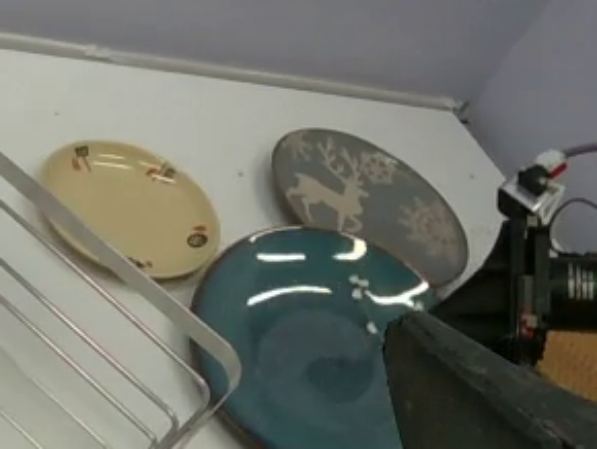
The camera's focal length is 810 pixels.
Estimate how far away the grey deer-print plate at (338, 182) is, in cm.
80.2
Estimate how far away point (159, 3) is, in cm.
81.5
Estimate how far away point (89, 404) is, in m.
0.508
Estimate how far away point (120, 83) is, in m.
0.785
